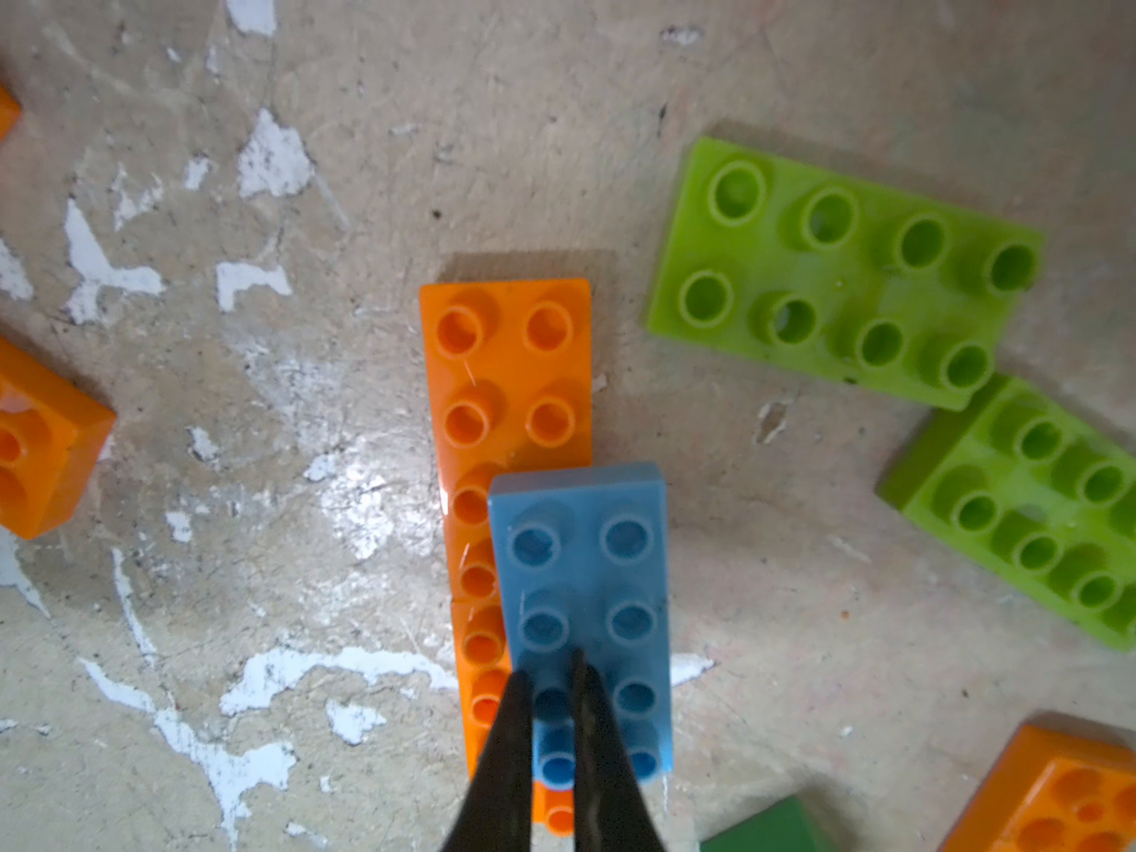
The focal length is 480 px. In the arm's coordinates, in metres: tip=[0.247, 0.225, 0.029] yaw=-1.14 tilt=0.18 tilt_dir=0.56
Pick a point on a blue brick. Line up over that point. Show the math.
Blue brick: at (579, 576)
Going straight down, the gripper lands at: (550, 698)
Gap right in the image ≈ 0.005 m
Gap up in the image ≈ 0.026 m
Image right, in the arm's axes = (cos(yaw), sin(yaw)) = (cos(-1.14), sin(-1.14)) = (0.418, -0.909)
Image up, in the arm's axes = (-sin(yaw), cos(yaw)) = (0.909, 0.418)
Move = gap right × image right + gap up × image up = 0.005 × (0.418, -0.909) + 0.026 × (0.909, 0.418) = (0.026, 0.006) m
Target = tip + move = (0.247, 0.225) + (0.026, 0.006) = (0.273, 0.231) m
Distance to move = √(0.026² + 0.006²) = 0.027 m
Lined up to begin with (within 0.02 m)? 0.027 ≥ 0.02, so no
